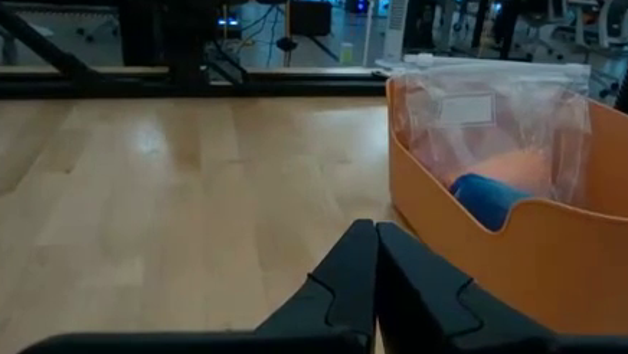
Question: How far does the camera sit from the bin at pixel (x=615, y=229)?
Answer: 236 mm.

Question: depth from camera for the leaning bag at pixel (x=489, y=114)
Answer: 433 mm.

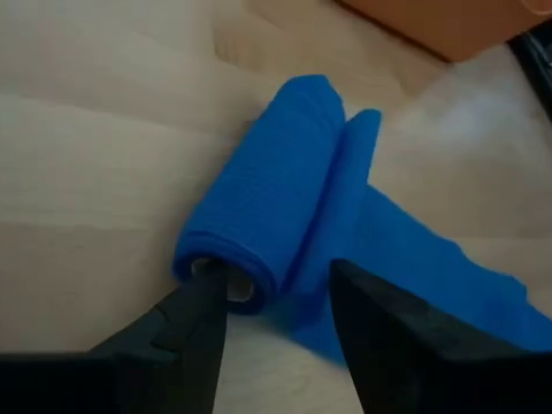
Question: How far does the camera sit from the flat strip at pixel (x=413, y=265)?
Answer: 213 mm.

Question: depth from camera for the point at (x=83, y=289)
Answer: 104 mm.

